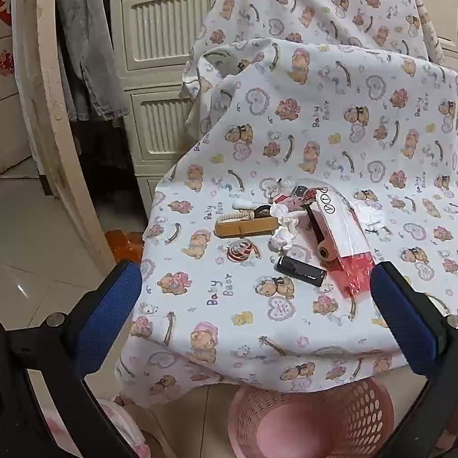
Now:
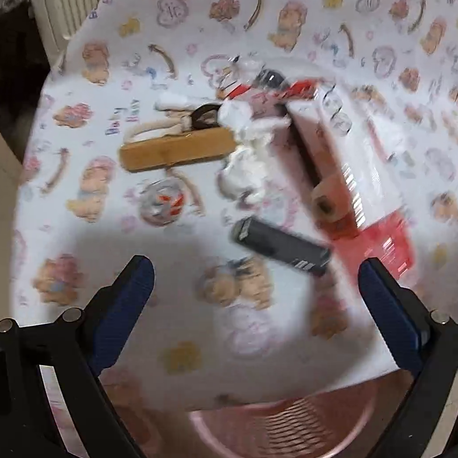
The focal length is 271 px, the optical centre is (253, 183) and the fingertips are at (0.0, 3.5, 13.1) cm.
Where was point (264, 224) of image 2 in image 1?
[290, 258]
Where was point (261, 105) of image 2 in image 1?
[293, 205]
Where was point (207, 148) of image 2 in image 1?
[263, 226]
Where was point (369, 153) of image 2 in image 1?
[347, 223]
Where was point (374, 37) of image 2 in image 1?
[366, 156]
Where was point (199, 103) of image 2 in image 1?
[259, 205]
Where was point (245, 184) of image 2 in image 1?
[282, 241]
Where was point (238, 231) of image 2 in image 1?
[277, 263]
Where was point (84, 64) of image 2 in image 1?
[186, 177]
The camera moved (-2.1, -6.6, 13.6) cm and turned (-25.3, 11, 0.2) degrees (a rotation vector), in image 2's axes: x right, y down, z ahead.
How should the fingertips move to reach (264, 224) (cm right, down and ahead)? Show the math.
Match in image 1: (290, 258)
Lens distortion: small
Corrected for the turn = (290, 258) rotated by (25.3, -11, -0.2) degrees = (237, 136)
Parallax in y = 136 − 224 = -88 px
Pixels from centre = 136 − 183 = -47 px
Depth = (focal length × move down − pixels from centre × move ahead) ÷ parallax = (271 × (-6.6) − (-47) × 13.6) ÷ (-88) = (-1788.6 − (-639.2)) ÷ (-88) = -1149.4 ÷ (-88) = 13.1 cm
Right of the camera = (x − centre x) × depth ÷ focal length = (264 − 253) × 13.1 ÷ 271 = 0.5 cm
Down from the camera = (y − centre y) × depth ÷ focal length = (224 − 183) × 13.1 ÷ 271 = 2.0 cm
From the fingertips = (right, down, depth) − fingertips = (0.5, 2.0, 13.1) − (0.0, 3.5, 13.1) = (0.5, -1.5, 0.0) cm
Between the fingers? maybe
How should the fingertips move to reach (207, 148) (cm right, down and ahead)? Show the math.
Match in image 1: (263, 226)
Lens distortion: small
Corrected for the turn = (263, 226) rotated by (25.3, -11, -0.2) degrees = (209, 103)
Parallax in y = 103 − 148 = -45 px
Pixels from centre = 103 − 183 = -80 px
Depth = (focal length × move down − pixels from centre × move ahead) ÷ parallax = (271 × (-6.6) − (-80) × 13.6) ÷ (-45) = (-1788.6 − (-1088)) ÷ (-45) = -700.6 ÷ (-45) = 15.6 cm
Right of the camera = (x − centre x) × depth ÷ focal length = (207 − 253) × 15.6 ÷ 271 = -2.6 cm
Down from the camera = (y − centre y) × depth ÷ focal length = (148 − 183) × 15.6 ÷ 271 = -2.0 cm
From the fingertips = (right, down, depth) − fingertips = (-2.6, -2.0, 15.6) − (0.0, 3.5, 13.1) = (-2.6, -5.5, 2.5) cm
Between the fingers? no
